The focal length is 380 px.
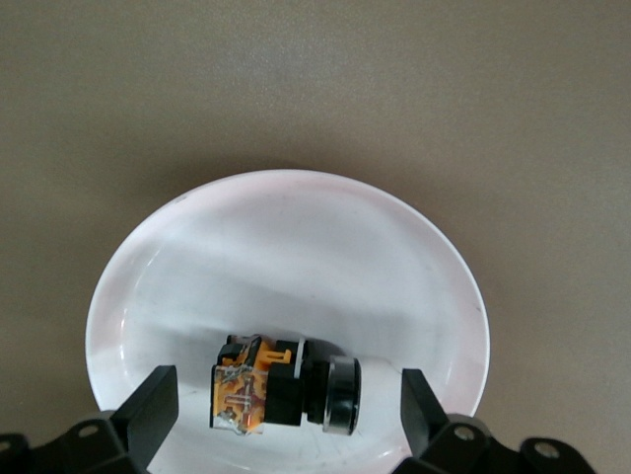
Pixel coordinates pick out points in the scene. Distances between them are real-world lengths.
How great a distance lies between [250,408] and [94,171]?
0.127 meters

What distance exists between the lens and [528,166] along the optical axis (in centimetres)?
17.4

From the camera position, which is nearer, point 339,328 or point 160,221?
point 160,221

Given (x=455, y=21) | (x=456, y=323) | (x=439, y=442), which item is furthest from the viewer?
(x=456, y=323)

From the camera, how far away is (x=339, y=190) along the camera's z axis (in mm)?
163

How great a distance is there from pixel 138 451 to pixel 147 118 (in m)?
0.128

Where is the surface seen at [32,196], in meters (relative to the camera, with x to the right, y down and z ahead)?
(-0.129, -0.019, 0.171)

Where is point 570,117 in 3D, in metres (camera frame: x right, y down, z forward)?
(0.113, -0.054, 0.169)

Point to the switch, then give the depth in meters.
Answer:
(282, 386), 0.165 meters

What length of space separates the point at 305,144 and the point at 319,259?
5.3cm

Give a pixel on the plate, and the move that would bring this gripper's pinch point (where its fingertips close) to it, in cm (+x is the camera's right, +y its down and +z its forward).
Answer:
(296, 188), offset (0.2, -8.1, 0.1)

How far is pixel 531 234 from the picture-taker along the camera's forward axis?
0.184 meters

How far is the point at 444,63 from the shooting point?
0.161 metres

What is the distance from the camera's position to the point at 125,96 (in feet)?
0.528

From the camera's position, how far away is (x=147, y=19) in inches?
6.03

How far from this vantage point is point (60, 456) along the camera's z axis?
0.097m

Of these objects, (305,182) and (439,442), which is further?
(305,182)

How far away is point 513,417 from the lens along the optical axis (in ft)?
0.700

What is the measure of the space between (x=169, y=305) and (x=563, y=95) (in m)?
0.205
